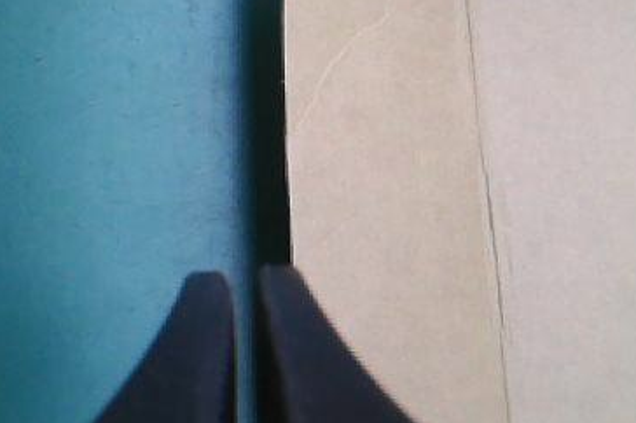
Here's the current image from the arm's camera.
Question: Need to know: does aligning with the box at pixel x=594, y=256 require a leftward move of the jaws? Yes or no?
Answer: no

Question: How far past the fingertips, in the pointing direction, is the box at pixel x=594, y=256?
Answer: 208mm

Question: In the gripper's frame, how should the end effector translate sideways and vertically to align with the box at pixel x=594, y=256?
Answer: 147mm right and 111mm down

